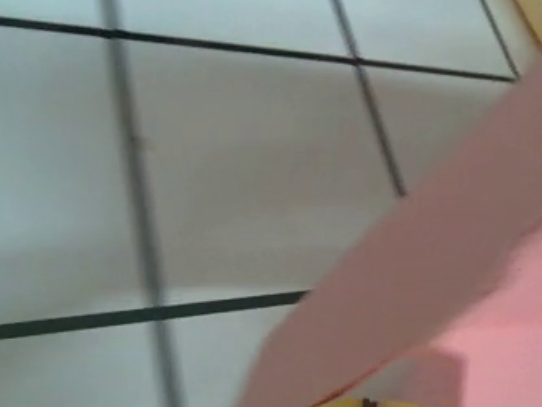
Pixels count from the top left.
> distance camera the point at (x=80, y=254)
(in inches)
7.4 in.
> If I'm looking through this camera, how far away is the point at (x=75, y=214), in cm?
19.3 cm.
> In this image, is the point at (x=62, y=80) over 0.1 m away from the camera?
Yep.
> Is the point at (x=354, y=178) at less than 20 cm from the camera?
Nope.
